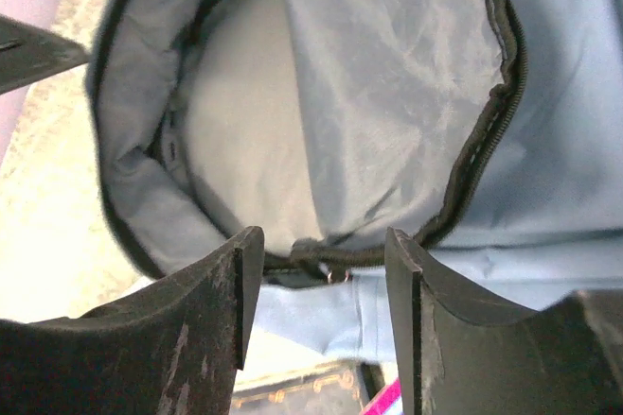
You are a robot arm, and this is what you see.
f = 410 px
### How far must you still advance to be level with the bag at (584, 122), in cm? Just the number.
6.8

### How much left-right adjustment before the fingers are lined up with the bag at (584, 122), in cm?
right 12.3

